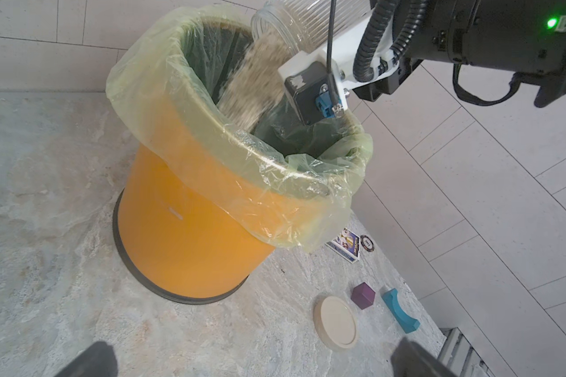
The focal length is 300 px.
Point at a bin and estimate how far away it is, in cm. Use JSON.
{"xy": [229, 194], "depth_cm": 25.7}
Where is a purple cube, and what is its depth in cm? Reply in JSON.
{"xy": [363, 296], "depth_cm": 54.7}
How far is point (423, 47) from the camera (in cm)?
23.7
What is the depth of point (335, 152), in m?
0.331
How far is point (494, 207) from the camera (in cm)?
59.0
